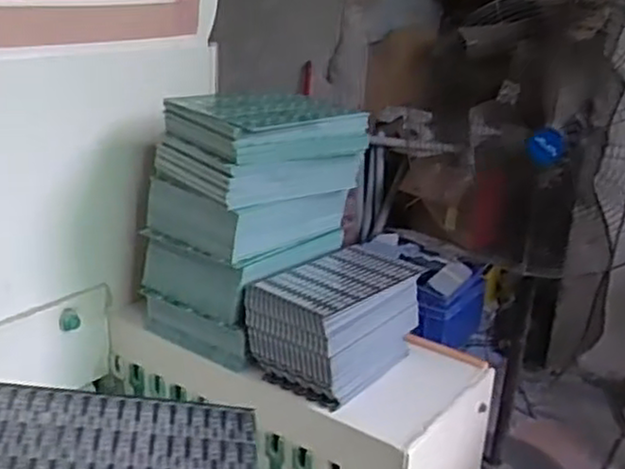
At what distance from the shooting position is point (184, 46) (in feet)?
2.84

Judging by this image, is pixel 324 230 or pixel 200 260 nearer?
pixel 200 260

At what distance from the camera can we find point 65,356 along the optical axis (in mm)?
832

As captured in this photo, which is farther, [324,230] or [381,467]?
[324,230]

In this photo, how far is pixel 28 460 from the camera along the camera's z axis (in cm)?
42.1

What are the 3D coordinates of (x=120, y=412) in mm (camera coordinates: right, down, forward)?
(-122, 114, 463)

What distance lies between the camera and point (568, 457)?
233.5 cm

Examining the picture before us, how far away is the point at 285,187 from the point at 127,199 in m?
0.21

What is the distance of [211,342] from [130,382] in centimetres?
16.7

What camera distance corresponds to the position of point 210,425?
1.544 feet

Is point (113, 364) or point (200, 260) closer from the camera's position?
point (200, 260)

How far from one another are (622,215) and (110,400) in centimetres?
257.1

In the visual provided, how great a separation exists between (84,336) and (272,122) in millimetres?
350

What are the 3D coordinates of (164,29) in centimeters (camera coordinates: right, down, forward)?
(-17.6, -24.3, 86.6)

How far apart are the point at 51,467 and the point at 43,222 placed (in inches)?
15.37

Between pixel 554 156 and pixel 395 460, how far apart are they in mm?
1274

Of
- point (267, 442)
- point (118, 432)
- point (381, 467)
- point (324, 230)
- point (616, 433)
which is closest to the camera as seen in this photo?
point (118, 432)

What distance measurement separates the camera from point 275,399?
745 mm

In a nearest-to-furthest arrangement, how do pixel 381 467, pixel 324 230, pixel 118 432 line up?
1. pixel 118 432
2. pixel 381 467
3. pixel 324 230

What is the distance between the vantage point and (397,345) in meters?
0.80

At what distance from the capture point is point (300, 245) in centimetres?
81.8

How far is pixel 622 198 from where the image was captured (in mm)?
2711

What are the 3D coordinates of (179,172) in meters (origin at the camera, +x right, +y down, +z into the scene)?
(-0.142, -0.066, 0.772)
